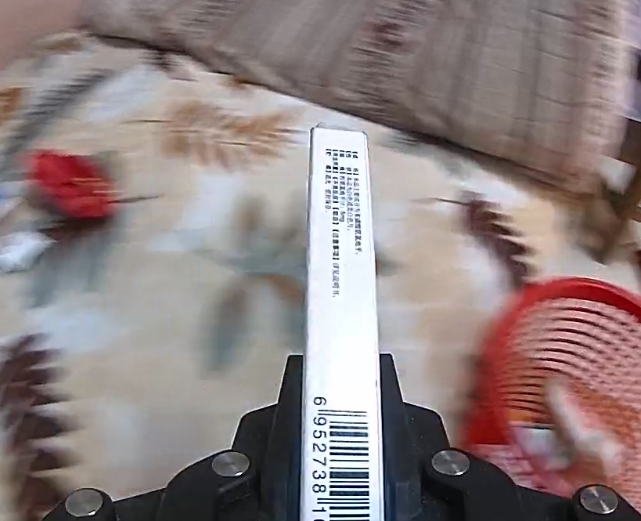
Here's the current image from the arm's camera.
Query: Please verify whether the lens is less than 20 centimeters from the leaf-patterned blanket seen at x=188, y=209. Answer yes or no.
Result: No.
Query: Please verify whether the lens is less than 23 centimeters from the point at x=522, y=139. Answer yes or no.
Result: No.
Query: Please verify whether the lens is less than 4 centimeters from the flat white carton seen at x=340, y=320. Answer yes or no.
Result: No.
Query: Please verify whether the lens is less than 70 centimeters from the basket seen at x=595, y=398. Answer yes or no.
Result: Yes.
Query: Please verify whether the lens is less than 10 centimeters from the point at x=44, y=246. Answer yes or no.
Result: No.
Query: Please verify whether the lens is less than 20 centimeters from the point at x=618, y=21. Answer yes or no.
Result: No.
